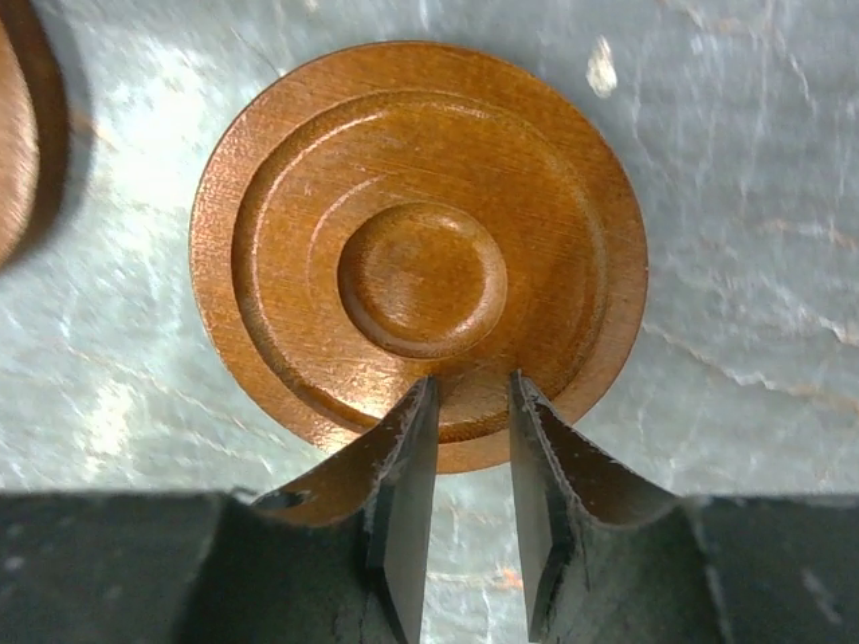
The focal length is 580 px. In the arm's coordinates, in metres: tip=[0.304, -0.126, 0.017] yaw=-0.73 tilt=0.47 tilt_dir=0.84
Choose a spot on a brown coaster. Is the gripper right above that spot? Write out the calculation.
Brown coaster: at (416, 234)
Spot straight below the gripper: (473, 379)
Error right in the image ≈ -0.014 m
Error up in the image ≈ 0.038 m
Image right, in the arm's axes = (cos(yaw), sin(yaw)) = (cos(-0.73), sin(-0.73)) = (0.745, -0.667)
Image up, in the arm's axes = (-sin(yaw), cos(yaw)) = (0.667, 0.745)
Move = error right × image right + error up × image up = -0.014 × (0.745, -0.667) + 0.038 × (0.667, 0.745) = (0.015, 0.038) m
New position = tip + move = (0.304, -0.126) + (0.015, 0.038) = (0.319, -0.088) m
Length of the move = √(0.015² + 0.038²) = 0.041 m
Lined up (within 0.02 m)? 0.041 ≥ 0.02, so no
